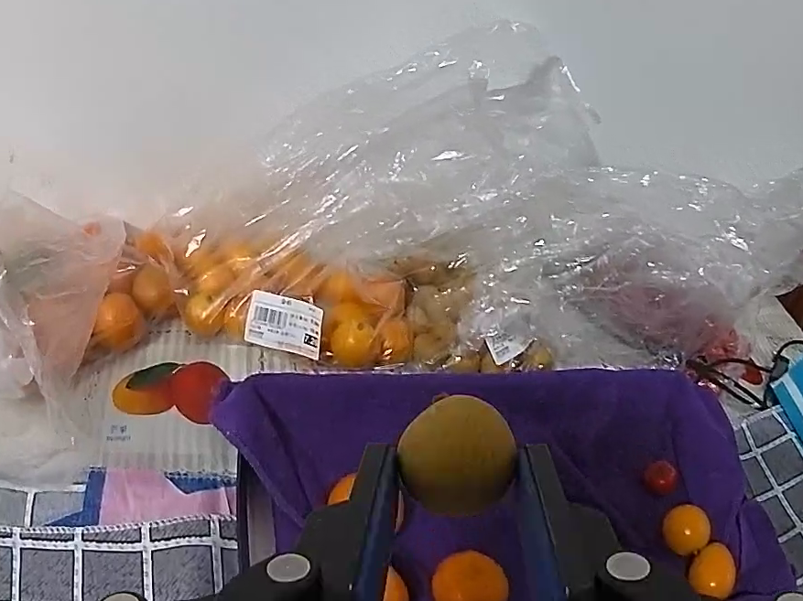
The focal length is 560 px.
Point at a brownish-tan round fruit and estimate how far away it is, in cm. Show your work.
Position in the image: (456, 452)
Edge pixels: (416, 498), (500, 415)
Size in the image = √((500 - 416)² + (498 - 415)²) = 118 px
True size ≈ 2.4 cm
Depth = focal length × true size / size in the image = 560 × 2.4 / 118 = 11.4 cm
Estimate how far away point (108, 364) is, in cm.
33.3
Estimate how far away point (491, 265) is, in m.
0.39
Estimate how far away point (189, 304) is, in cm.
36.5
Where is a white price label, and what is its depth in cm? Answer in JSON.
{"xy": [288, 324], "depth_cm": 36.7}
